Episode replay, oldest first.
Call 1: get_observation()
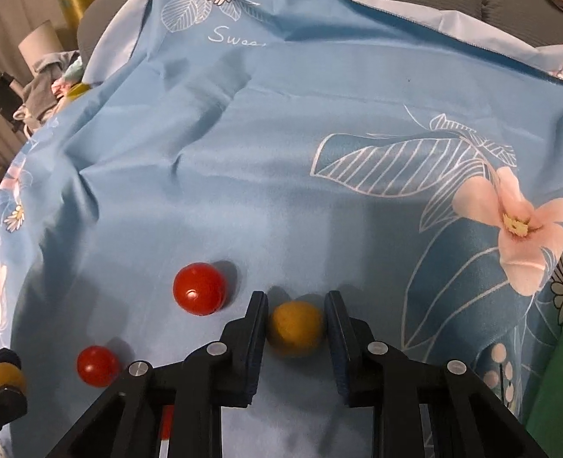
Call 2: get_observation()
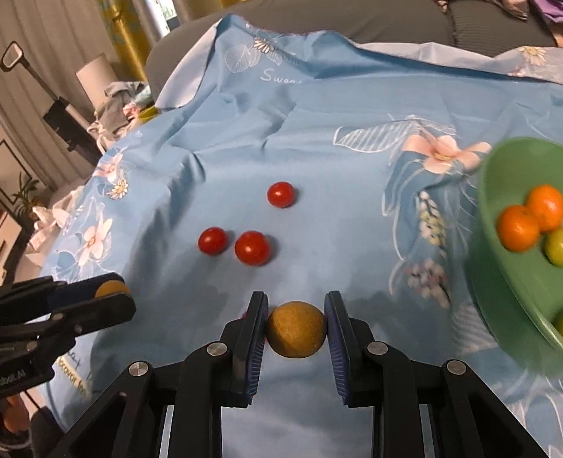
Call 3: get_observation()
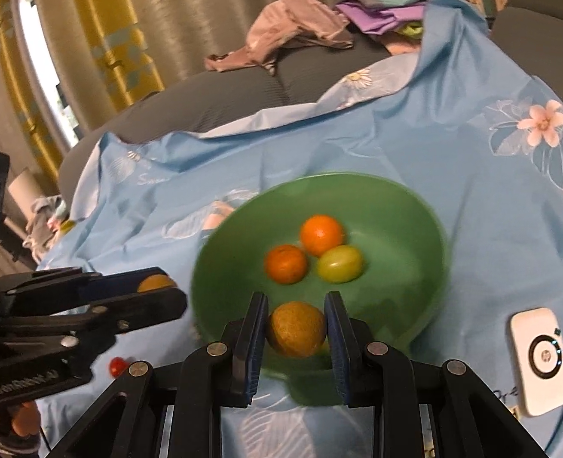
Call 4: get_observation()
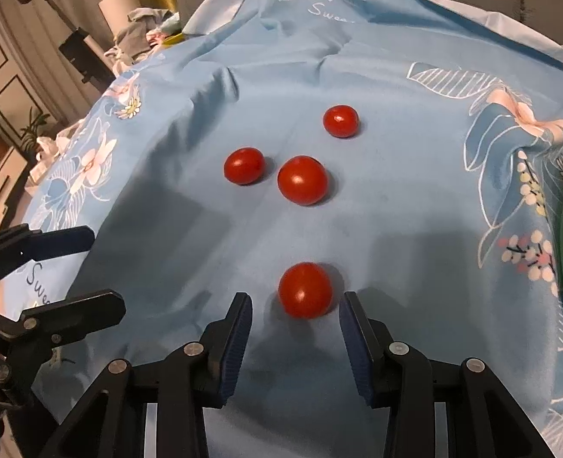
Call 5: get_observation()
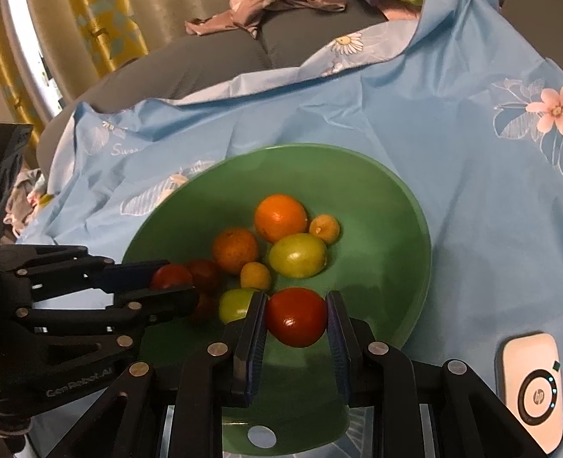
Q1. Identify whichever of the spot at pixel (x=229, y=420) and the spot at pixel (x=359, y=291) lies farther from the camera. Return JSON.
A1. {"answer": "spot at pixel (x=359, y=291)"}

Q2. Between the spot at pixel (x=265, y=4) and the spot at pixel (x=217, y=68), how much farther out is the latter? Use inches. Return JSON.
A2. {"answer_in": 3.5}

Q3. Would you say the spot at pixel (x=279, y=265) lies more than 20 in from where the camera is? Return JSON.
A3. {"answer": false}

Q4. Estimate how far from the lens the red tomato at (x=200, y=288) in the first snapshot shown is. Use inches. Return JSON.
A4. {"answer_in": 4.7}

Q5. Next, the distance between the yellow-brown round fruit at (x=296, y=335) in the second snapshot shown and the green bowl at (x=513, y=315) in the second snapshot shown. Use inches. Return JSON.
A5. {"answer_in": 4.8}

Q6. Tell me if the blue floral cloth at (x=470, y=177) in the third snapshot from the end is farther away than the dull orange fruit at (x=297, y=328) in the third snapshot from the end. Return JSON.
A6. {"answer": true}

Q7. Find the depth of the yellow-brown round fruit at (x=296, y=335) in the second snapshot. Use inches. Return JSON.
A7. {"answer_in": 3.9}

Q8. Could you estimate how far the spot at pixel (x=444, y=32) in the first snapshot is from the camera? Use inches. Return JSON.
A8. {"answer_in": 9.2}

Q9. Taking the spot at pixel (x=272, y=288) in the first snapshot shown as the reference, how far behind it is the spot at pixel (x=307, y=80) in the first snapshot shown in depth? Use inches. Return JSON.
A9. {"answer_in": 3.6}

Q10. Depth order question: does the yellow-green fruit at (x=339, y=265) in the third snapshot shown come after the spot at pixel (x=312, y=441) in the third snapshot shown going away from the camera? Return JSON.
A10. {"answer": true}

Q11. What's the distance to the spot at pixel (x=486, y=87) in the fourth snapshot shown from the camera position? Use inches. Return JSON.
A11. {"answer_in": 6.3}

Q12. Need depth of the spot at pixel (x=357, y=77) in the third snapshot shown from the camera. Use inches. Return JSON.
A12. {"answer_in": 18.6}

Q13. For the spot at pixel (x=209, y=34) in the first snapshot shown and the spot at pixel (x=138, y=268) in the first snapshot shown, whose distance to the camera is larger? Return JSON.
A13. {"answer": "spot at pixel (x=209, y=34) in the first snapshot shown"}

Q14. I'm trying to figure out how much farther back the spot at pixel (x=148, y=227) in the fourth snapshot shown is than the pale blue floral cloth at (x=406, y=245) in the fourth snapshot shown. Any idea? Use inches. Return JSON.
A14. {"answer_in": 1.7}

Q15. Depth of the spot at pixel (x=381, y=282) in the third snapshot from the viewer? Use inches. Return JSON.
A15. {"answer_in": 9.3}

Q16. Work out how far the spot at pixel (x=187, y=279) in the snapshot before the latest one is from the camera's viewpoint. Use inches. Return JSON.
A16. {"answer_in": 6.4}

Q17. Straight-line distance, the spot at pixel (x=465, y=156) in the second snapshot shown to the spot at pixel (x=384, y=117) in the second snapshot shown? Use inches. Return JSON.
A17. {"answer_in": 6.0}

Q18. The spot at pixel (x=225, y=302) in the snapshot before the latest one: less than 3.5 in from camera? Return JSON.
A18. {"answer": false}

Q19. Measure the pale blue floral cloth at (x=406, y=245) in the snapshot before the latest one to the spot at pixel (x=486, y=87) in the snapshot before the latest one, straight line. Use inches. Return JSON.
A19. {"answer_in": 7.1}

